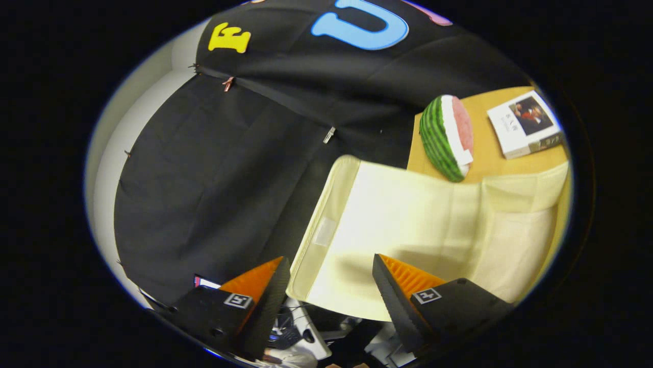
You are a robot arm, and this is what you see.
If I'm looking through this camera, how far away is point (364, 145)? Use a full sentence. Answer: Looking through the camera, point (364, 145) is about 97 centimetres away.
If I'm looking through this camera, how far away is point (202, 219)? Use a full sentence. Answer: Looking through the camera, point (202, 219) is about 60 centimetres away.
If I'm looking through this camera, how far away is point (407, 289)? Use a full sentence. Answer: Looking through the camera, point (407, 289) is about 8 centimetres away.
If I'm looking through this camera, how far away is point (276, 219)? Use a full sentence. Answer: Looking through the camera, point (276, 219) is about 76 centimetres away.
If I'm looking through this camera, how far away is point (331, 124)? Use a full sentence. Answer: Looking through the camera, point (331, 124) is about 91 centimetres away.
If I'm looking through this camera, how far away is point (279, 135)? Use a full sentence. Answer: Looking through the camera, point (279, 135) is about 80 centimetres away.
